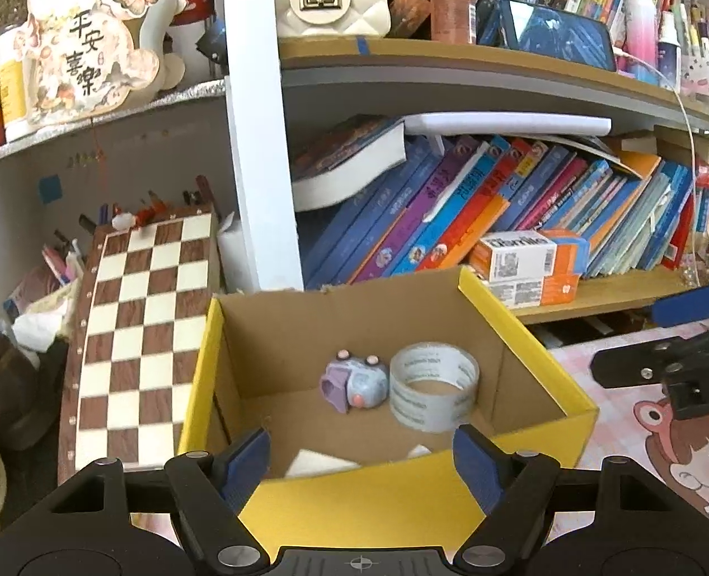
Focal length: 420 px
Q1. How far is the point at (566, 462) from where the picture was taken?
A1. 221 mm

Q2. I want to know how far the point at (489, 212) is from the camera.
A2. 456 mm

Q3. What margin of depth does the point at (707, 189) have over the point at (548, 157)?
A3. 124 mm

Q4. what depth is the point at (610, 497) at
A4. 65 mm

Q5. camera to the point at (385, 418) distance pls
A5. 375 mm

